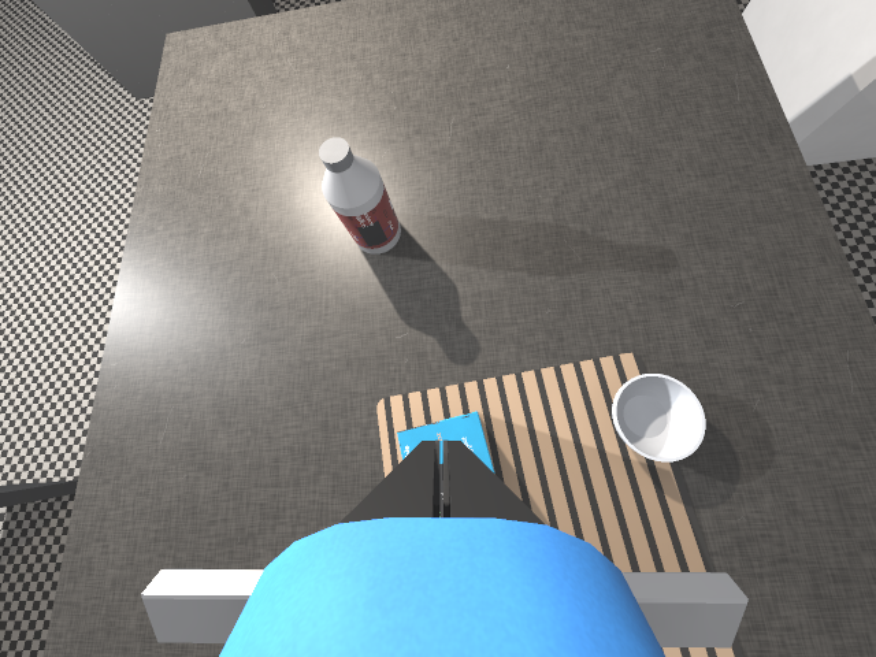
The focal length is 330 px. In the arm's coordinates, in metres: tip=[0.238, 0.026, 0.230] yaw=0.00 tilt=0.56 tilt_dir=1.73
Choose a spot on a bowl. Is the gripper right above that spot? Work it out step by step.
Bowl: at (659, 418)
Spot straight below the gripper: (462, 429)
Gap right in the image ≈ 0.209 m
Gap up in the image ≈ 0.012 m
Image right, in the arm's axes = (cos(yaw), sin(yaw)) = (cos(0.00), sin(0.00)) = (1.000, 0.000)
Image up, in the arm's axes = (-sin(yaw), cos(yaw)) = (0.000, 1.000)
Move = gap right × image right + gap up × image up = 0.209 × (1.000, 0.000) + 0.012 × (0.000, 1.000) = (0.209, 0.012) m
New position = tip + move = (0.238, 0.026) + (0.209, 0.012) = (0.447, 0.038) m
Length of the move = √(0.209² + 0.012²) = 0.209 m
Lined up (within 0.02 m)? 0.209 ≥ 0.02, so no
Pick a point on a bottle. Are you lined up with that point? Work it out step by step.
Bottle: at (359, 197)
Spot straight below the gripper: (462, 429)
Gap right in the image ≈ -0.104 m
Gap up in the image ≈ 0.233 m
Image right, in the arm's axes = (cos(yaw), sin(yaw)) = (cos(0.00), sin(0.00)) = (1.000, 0.000)
Image up, in the arm's axes = (-sin(yaw), cos(yaw)) = (0.000, 1.000)
Move = gap right × image right + gap up × image up = -0.104 × (1.000, 0.000) + 0.233 × (0.000, 1.000) = (-0.104, 0.233) m
New position = tip + move = (0.238, 0.026) + (-0.104, 0.233) = (0.134, 0.259) m
Length of the move = √((-0.104)² + 0.233²) = 0.255 m
Lined up (within 0.02 m)? 0.255 ≥ 0.02, so no
